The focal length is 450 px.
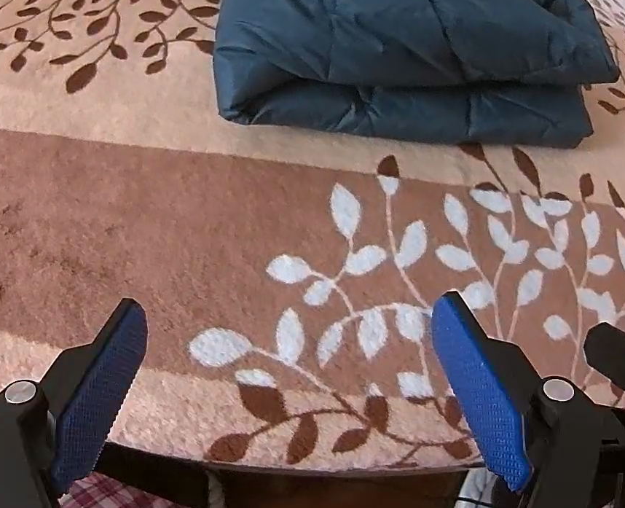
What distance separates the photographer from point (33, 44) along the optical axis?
296 mm

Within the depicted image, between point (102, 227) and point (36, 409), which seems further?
point (102, 227)

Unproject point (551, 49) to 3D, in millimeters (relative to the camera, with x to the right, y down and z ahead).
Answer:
(139, -110, 207)

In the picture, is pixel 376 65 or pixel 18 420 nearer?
pixel 18 420

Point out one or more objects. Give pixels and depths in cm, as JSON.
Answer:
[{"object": "teal quilted jacket", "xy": [398, 8], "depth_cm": 20.6}]

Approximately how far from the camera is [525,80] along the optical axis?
0.238 m

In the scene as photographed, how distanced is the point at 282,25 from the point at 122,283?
165mm

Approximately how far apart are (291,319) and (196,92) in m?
0.173

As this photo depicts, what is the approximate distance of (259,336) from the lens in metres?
0.225

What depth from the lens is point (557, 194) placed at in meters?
0.289

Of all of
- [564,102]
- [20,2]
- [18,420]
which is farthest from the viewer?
[20,2]

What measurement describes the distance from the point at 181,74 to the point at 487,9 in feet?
0.708

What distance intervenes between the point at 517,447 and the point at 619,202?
0.317m

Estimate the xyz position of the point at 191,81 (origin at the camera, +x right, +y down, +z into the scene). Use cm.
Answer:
(-8.6, -12.2, 29.3)

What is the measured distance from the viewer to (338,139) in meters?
0.282

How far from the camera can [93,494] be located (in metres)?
0.195

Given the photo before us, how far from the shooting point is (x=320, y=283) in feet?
0.790

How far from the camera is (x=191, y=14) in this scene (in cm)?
33.6
